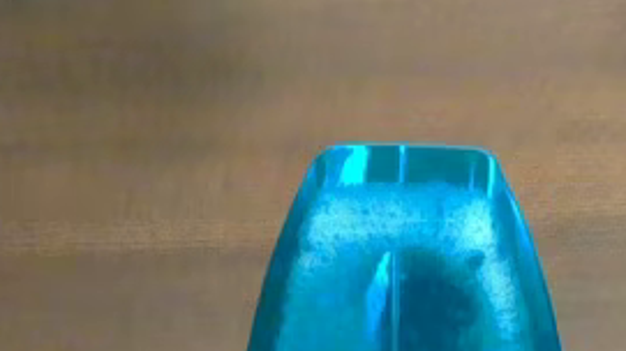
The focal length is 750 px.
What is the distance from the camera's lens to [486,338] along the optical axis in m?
0.08

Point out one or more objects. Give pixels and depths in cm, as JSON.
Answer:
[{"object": "blue mouthwash bottle", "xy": [407, 294], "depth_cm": 8.2}]

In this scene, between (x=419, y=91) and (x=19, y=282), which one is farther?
(x=19, y=282)

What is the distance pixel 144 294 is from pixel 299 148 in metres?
0.10

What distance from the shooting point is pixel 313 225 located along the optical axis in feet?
0.28

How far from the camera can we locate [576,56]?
343mm

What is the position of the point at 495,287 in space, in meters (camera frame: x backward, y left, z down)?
(-0.083, -0.021, 0.013)

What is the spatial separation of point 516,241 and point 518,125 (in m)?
0.27

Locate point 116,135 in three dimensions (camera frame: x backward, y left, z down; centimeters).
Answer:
(-39.1, 9.7, -2.0)

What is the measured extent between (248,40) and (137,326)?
0.15 meters

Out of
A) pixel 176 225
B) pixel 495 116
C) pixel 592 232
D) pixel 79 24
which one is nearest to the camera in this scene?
pixel 592 232

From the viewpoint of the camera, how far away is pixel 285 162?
369mm

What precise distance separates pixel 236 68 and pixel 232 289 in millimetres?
110

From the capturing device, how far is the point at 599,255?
324 mm

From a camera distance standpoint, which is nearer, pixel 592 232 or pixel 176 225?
pixel 592 232

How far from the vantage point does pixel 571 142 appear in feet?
1.10

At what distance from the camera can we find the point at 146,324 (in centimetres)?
36.5

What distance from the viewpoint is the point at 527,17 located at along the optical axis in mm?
353
